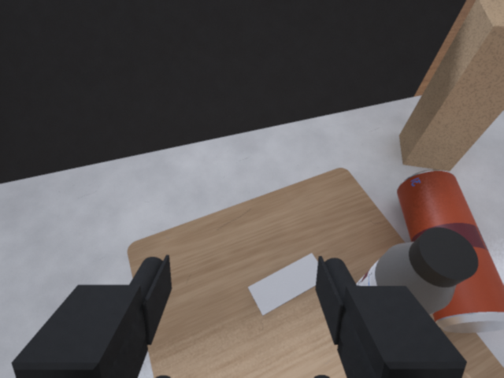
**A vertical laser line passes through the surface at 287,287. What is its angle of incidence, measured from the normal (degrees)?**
0

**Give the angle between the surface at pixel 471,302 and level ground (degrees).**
31

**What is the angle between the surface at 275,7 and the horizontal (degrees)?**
90

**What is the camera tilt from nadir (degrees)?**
35

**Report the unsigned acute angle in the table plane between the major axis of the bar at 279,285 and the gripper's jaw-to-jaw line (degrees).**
28

